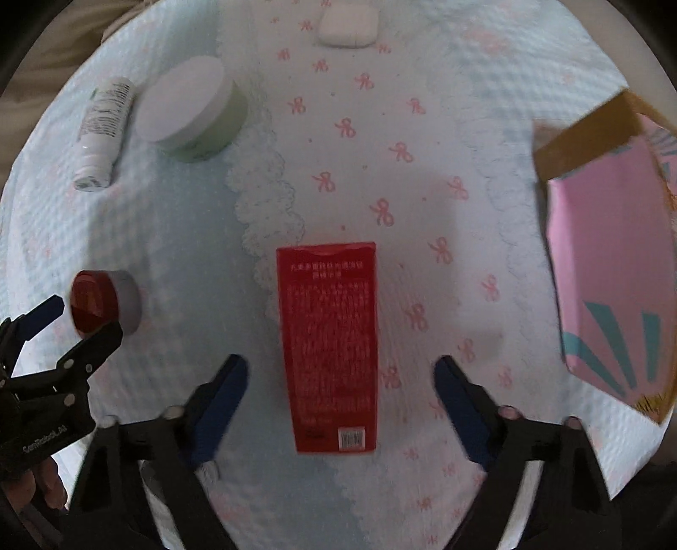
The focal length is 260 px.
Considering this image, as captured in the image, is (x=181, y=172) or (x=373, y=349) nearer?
(x=373, y=349)

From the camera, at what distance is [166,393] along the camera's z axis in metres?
0.159

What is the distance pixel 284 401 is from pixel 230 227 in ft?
0.376

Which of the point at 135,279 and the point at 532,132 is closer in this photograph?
the point at 532,132

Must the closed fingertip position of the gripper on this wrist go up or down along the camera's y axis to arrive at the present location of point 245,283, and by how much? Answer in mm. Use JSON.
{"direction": "up", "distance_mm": 39}

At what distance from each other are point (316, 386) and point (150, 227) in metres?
0.171

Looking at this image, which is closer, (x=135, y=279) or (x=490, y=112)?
(x=490, y=112)

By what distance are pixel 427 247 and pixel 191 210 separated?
0.157 m

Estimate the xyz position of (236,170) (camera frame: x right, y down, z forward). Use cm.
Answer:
(-6.7, -7.8, 15.0)

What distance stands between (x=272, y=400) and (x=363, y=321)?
0.090 meters

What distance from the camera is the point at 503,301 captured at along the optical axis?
0.445 ft

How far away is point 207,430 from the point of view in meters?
0.079

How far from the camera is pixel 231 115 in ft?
0.429

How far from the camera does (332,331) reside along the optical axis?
0.108 metres

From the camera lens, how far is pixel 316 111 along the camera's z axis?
14.3 cm

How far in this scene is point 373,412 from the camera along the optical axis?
110 mm

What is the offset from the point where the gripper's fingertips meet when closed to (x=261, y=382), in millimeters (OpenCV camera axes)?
(-50, 23, 23)

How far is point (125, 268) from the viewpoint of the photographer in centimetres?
16.4

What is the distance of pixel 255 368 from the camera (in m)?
0.153

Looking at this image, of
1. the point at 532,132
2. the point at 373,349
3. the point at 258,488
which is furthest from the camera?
the point at 258,488

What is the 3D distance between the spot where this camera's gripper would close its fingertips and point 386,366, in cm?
3.1

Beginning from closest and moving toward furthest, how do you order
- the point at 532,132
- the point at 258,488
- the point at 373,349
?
the point at 373,349 → the point at 532,132 → the point at 258,488

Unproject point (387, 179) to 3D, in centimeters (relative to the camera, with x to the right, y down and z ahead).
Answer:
(2.8, -6.3, 14.1)

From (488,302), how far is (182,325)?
0.656 feet

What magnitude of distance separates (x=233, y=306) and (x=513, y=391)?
0.624 feet

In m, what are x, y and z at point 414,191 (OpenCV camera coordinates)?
(0.043, -0.056, 0.140)

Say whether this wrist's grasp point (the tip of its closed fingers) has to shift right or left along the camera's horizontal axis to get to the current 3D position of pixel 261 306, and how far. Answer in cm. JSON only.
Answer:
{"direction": "left", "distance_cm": 4.7}
